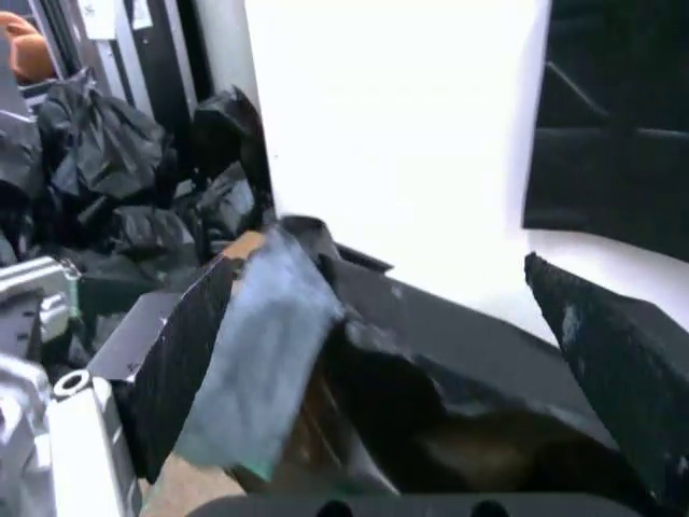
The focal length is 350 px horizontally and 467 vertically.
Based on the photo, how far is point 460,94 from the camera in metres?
0.529

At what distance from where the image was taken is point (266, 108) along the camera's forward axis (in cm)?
80.9

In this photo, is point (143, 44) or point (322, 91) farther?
point (143, 44)

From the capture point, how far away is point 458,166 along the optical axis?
0.568 metres

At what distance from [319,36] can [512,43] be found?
13.64 inches

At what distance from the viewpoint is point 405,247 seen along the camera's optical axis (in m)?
0.687

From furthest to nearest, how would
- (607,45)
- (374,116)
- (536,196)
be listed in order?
(374,116) > (536,196) > (607,45)

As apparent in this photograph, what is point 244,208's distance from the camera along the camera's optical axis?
0.942m

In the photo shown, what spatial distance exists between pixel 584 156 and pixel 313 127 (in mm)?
486

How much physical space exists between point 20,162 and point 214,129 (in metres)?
0.417

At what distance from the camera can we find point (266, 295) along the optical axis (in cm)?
16.3

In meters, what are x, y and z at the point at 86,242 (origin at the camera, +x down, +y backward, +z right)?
(-0.033, -0.750, -0.551)

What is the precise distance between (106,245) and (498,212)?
773mm

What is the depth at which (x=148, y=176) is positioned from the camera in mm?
882

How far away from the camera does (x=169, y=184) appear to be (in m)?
0.968

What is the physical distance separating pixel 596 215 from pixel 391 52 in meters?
0.354

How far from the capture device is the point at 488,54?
0.488m

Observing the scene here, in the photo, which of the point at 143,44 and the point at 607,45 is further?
the point at 143,44

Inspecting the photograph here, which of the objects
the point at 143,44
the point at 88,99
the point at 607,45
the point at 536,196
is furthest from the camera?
the point at 143,44

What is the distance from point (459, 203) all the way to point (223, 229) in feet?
2.006

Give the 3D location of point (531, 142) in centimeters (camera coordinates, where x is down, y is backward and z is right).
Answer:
(-12.8, -49.0, 27.0)

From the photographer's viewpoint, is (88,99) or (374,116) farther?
(88,99)

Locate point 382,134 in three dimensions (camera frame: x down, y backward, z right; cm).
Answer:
(-17.6, -63.7, 7.7)
